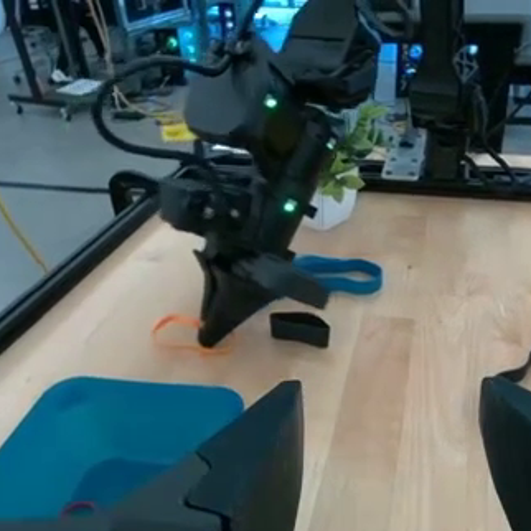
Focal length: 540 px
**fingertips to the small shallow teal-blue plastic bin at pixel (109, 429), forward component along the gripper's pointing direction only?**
20.1 cm

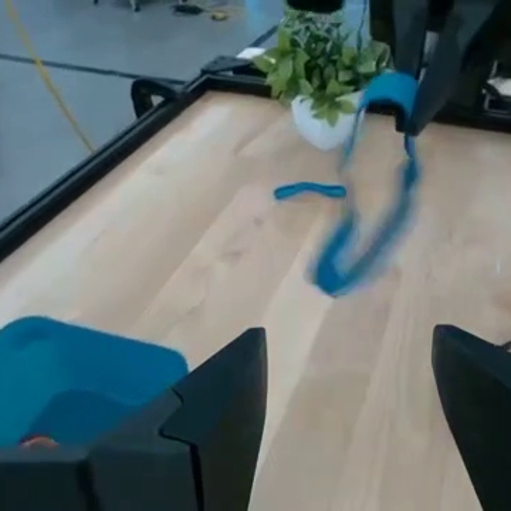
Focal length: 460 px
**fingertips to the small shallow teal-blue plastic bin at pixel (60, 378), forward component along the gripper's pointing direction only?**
16.6 cm

